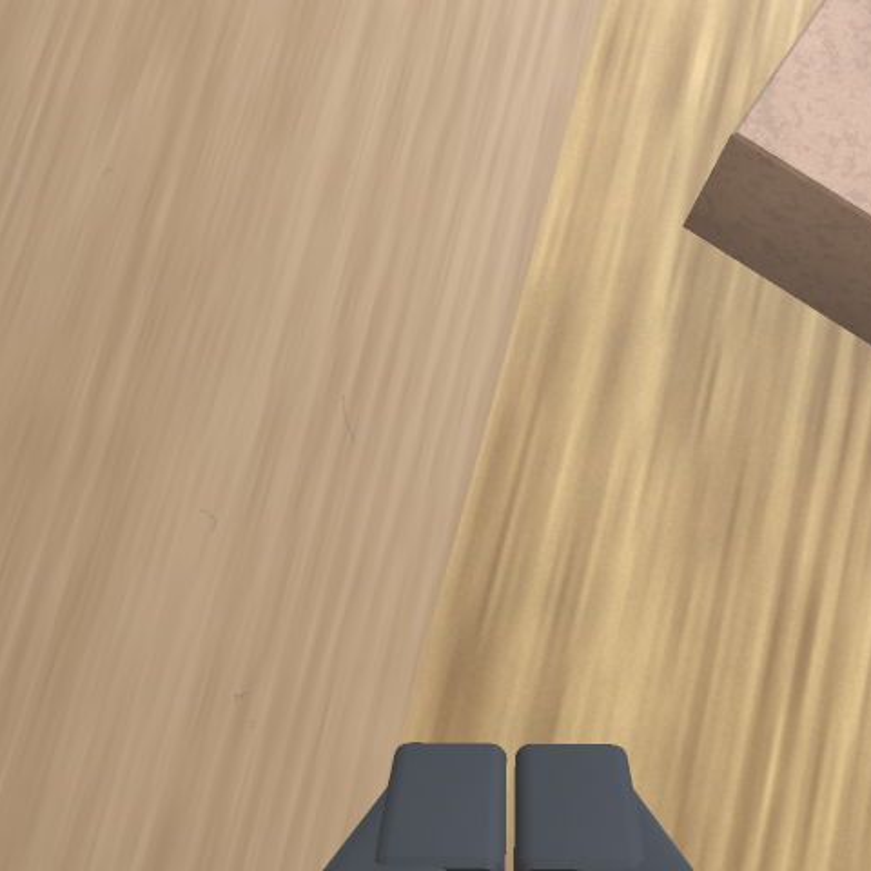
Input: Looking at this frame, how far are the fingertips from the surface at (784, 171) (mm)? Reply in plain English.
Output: Around 144 mm, I'd say.
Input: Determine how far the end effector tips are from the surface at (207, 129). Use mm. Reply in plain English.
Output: 190 mm away.
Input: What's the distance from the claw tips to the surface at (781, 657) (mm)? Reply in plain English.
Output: approx 139 mm
